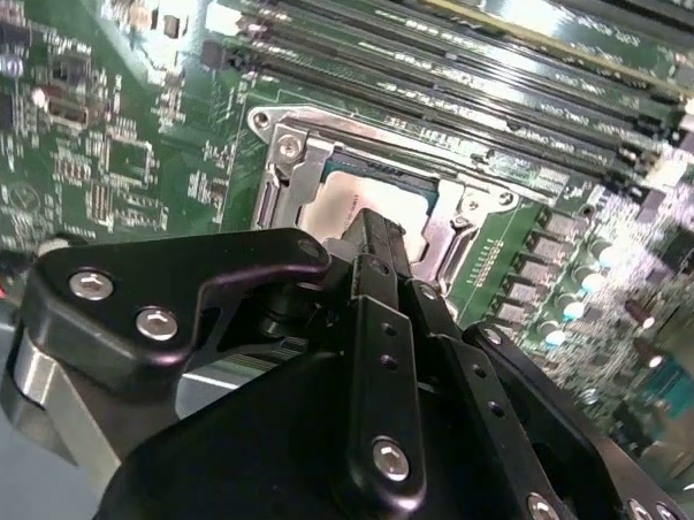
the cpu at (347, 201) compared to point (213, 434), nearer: point (213, 434)
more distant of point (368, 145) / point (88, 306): point (368, 145)
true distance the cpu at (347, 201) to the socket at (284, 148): 2.9 centimetres
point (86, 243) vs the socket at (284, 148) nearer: the socket at (284, 148)
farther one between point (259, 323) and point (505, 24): point (505, 24)
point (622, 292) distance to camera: 19.1 centimetres
